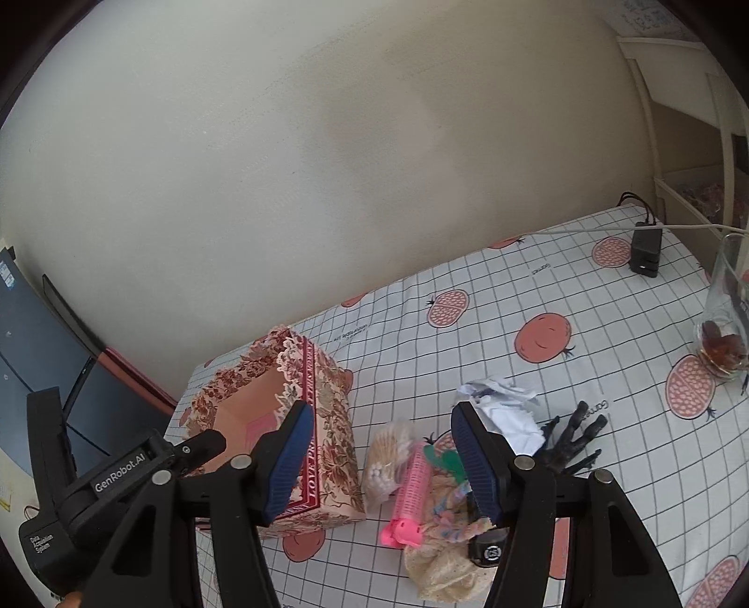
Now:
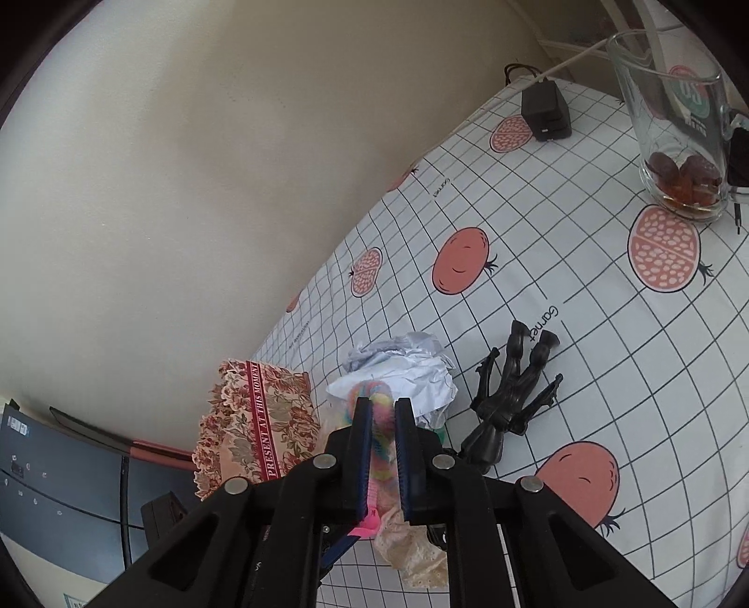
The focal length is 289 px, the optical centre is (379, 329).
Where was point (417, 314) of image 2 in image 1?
[493, 366]
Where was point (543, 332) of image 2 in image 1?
[601, 416]
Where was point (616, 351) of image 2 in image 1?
[638, 446]
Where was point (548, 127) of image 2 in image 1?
[645, 266]
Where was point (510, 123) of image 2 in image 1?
[613, 243]
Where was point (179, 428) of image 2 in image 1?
[159, 358]
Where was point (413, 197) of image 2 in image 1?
[513, 264]
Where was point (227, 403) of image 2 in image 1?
[281, 369]
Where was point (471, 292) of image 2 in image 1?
[546, 366]
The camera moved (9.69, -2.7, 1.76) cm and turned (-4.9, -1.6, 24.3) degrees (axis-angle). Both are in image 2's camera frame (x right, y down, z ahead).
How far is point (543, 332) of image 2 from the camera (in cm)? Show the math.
In image 1: (601, 416)
Lens distortion: too large to triangulate
Estimated depth ~ 15.7 cm
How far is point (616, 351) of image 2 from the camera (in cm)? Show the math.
In image 1: (638, 446)
Lens distortion: too large to triangulate
Estimated depth ~ 13.5 cm
